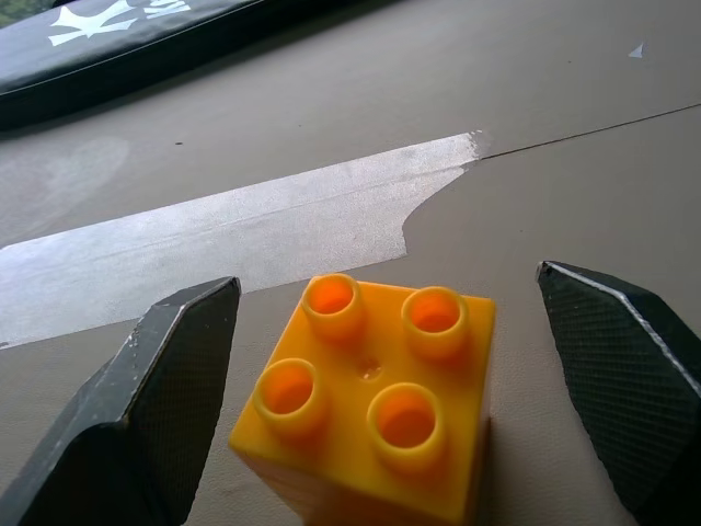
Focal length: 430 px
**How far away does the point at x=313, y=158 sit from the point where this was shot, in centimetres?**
19.9 cm.

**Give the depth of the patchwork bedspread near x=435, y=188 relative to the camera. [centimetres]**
I can't spot any patchwork bedspread.

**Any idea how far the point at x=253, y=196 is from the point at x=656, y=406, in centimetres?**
16.3 cm.

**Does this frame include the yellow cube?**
Yep.

